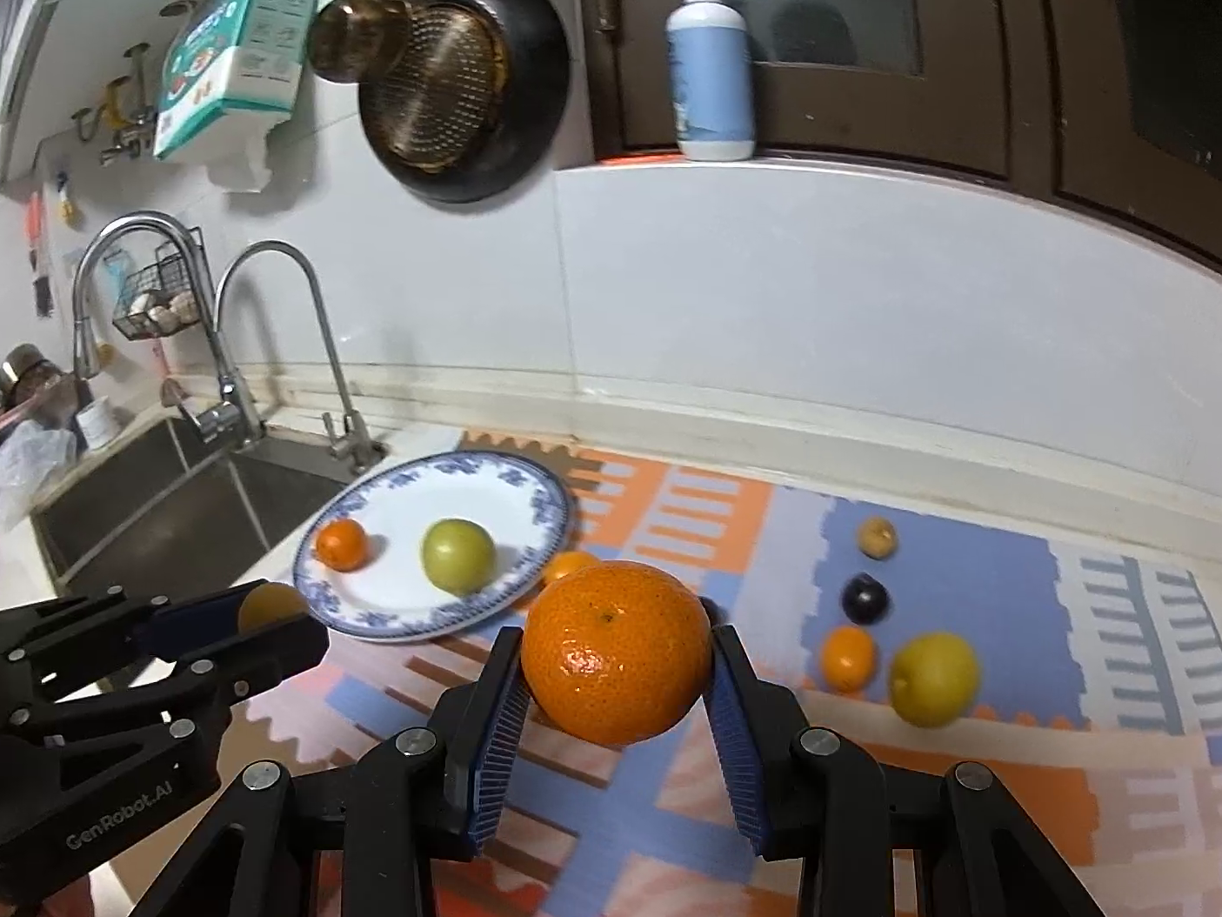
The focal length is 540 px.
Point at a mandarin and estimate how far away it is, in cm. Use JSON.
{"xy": [615, 645], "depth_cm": 9.9}
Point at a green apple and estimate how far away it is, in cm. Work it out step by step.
Pixel: (456, 555)
Endpoints: (458, 518), (458, 595)
Span in pixels = 595 - 518 = 77 px
Actual span: about 4.7 cm
Depth = focal length * actual span / span in pixels = 540 * 4.7 / 77 = 33.0 cm
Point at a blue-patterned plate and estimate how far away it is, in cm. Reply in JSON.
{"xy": [388, 602], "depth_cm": 33.1}
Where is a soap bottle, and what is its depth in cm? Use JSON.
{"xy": [726, 63], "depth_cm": 28.6}
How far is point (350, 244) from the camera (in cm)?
49.3
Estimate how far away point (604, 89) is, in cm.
37.4
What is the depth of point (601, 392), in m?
0.479
